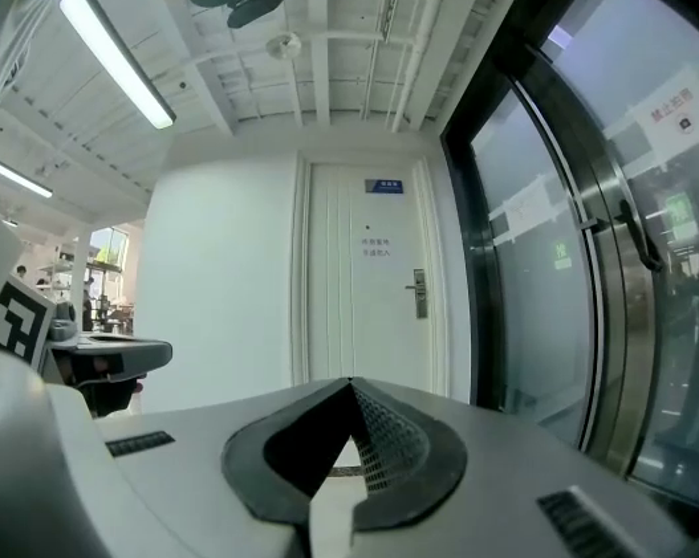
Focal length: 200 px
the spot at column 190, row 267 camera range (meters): 1.259
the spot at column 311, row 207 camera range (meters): 1.389
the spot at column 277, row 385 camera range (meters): 1.144
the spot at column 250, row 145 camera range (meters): 1.447
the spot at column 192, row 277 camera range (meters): 1.246
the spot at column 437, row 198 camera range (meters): 1.392
